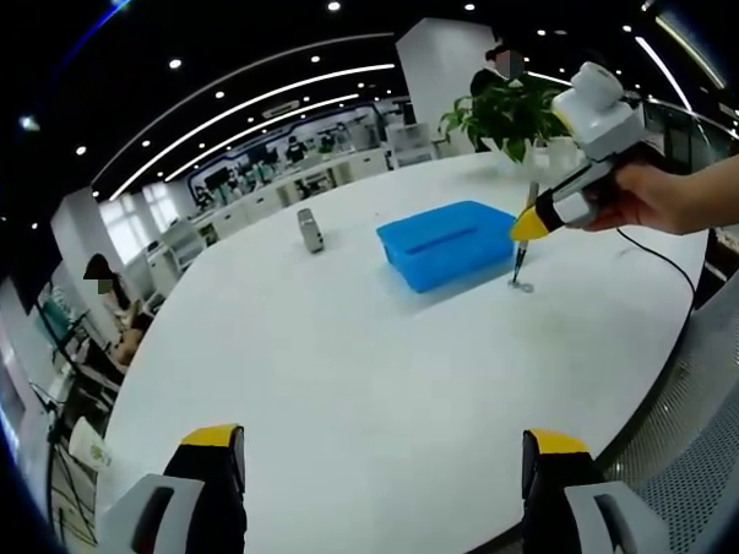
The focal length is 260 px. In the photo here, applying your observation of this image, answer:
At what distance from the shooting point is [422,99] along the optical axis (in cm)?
301.6

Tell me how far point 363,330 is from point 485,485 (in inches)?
7.78

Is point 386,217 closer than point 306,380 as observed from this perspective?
No

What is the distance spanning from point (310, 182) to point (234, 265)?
4516 millimetres

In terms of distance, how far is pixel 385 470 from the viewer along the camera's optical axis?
0.472 feet

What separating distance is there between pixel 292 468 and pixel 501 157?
84.0 cm

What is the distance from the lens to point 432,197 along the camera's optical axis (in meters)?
0.613

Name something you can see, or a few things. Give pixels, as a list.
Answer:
- thin black cable [670, 262]

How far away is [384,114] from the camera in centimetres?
466.1

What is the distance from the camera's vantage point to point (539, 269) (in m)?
0.278

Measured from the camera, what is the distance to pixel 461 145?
2.521 metres

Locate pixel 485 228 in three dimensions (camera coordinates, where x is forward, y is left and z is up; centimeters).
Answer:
(36.8, -17.8, 7.8)

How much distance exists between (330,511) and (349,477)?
3.2 centimetres

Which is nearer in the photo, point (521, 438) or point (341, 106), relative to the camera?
point (521, 438)

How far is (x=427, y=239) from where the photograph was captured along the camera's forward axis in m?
0.391

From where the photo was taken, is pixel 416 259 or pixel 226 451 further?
pixel 416 259

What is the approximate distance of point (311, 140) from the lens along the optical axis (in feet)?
15.674

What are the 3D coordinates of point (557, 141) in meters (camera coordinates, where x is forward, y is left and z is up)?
(0.450, -0.448, 0.354)
